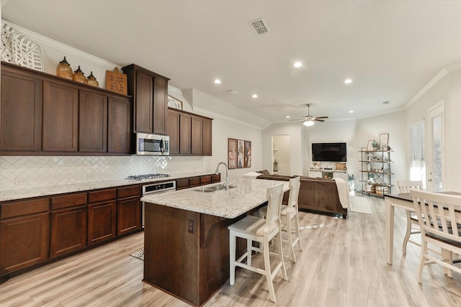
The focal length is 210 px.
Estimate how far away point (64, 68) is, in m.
2.939
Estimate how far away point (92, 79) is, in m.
3.273
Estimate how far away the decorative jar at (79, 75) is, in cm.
307.8
